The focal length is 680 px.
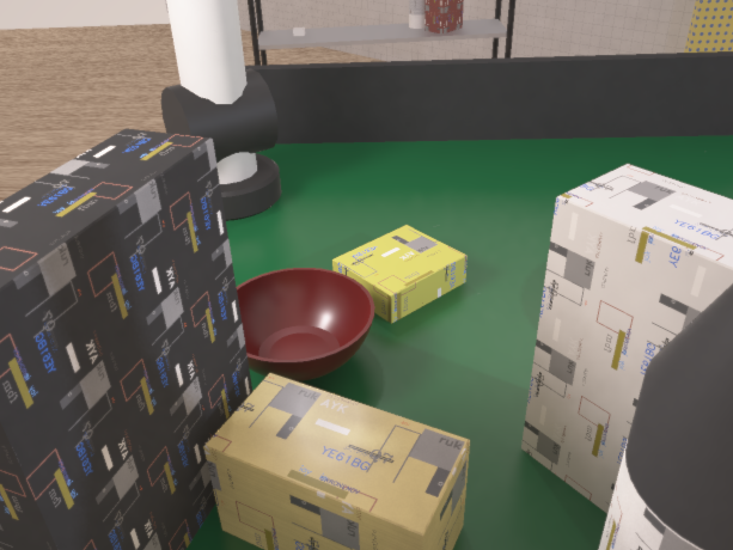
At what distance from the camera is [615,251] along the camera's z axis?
0.342 metres

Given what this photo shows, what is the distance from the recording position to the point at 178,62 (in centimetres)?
68.4

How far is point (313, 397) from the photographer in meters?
0.400

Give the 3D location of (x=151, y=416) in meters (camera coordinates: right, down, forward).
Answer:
(-0.110, 0.072, 0.342)

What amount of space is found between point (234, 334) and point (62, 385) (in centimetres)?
14.4

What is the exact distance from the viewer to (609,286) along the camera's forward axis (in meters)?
0.353

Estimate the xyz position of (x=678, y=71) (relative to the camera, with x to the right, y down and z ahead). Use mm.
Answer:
(382, -250, 853)

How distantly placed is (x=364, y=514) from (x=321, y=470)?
3.4cm

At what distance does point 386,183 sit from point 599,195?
467 mm

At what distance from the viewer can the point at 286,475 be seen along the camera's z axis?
0.352 m

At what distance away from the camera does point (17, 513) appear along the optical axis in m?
0.286

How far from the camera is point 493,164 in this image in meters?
0.845

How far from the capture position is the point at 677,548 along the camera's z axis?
0.772 ft

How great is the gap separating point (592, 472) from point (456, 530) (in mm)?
91

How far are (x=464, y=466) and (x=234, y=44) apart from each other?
19.14 inches

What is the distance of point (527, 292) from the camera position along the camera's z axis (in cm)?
61.4

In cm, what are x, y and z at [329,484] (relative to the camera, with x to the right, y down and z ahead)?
(-1.9, 10.7, 34.7)

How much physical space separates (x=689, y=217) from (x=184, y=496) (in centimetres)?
30.8
